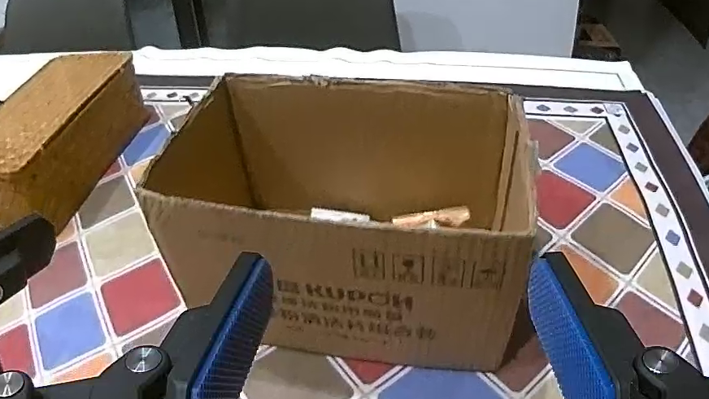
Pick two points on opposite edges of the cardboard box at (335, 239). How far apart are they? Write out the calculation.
True size ≈ 20.4 cm
Edge pixels: (328, 355), (345, 79)
Size in the image = √((345 − 328)² + (355 − 79)²) = 277 px
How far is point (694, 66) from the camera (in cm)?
231.9
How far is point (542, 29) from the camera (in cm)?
151.9
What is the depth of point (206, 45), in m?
1.821
